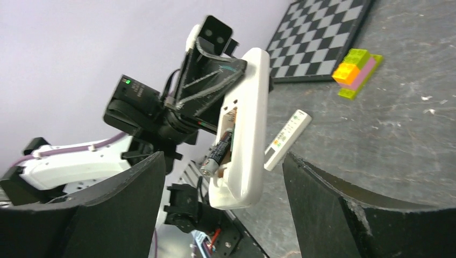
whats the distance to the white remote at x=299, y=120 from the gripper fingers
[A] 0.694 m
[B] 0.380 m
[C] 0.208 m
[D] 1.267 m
B
